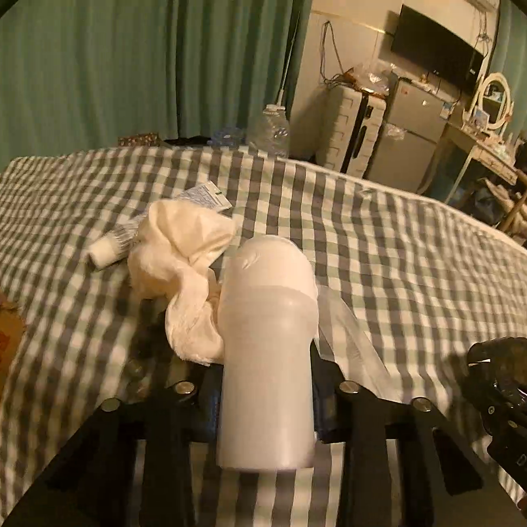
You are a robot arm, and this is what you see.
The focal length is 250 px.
Operator: Would lifting the white suitcase located at column 354, row 114 straight up in the picture leave it on the left side of the image?
Robot: no
Operator: Should the operator aim the camera further left or right to frame the white cloth located at column 181, row 236 in the middle?
Robot: left
Operator: If air were blown at the white suitcase located at column 354, row 114 from the outside inward toward the photo's middle, which way would the white suitcase located at column 354, row 114 be pushed, right or left?
Robot: left
